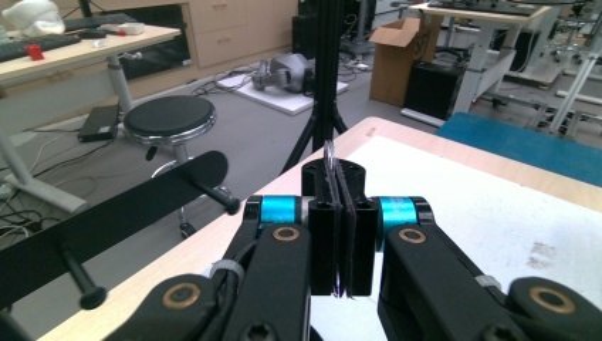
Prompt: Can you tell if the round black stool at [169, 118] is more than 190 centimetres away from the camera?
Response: No.

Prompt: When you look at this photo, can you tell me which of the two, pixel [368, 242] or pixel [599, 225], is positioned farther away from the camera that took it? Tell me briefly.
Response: The farther one is pixel [599, 225].

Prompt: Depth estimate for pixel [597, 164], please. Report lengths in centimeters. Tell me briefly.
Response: Looks like 126.5 centimetres.

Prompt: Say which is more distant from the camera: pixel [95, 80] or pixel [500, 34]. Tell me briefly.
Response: That's pixel [500, 34].

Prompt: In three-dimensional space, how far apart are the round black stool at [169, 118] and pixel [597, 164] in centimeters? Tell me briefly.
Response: Straight line: 169.9 centimetres.

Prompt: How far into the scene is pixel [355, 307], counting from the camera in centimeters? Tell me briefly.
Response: 31.0 centimetres.

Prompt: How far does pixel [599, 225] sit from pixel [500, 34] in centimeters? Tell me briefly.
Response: roughly 247.9 centimetres

